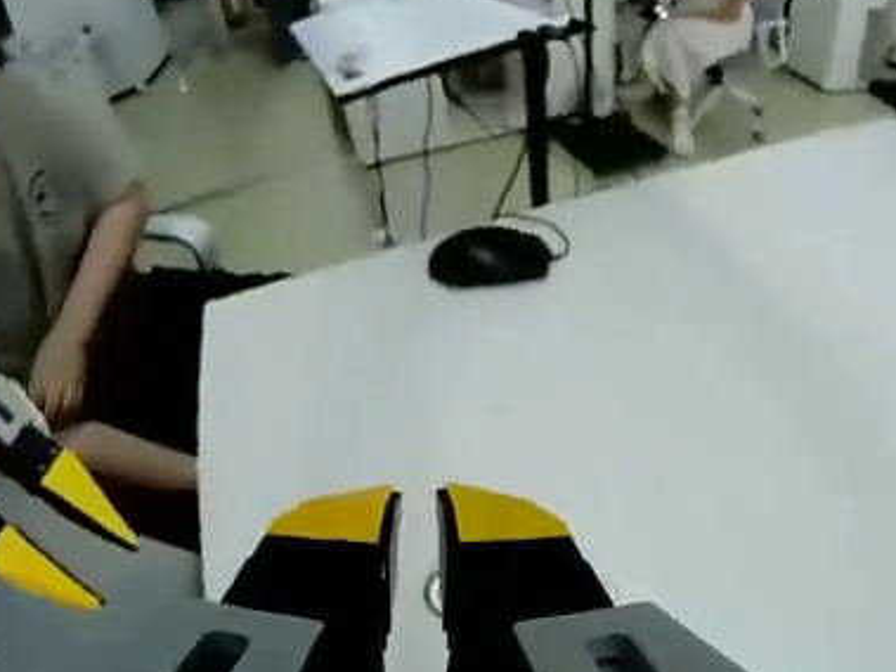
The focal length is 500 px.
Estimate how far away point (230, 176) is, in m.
2.309
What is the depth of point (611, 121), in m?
2.109
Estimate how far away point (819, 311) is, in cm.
35.3
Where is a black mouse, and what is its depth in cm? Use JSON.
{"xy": [478, 256], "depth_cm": 45.0}
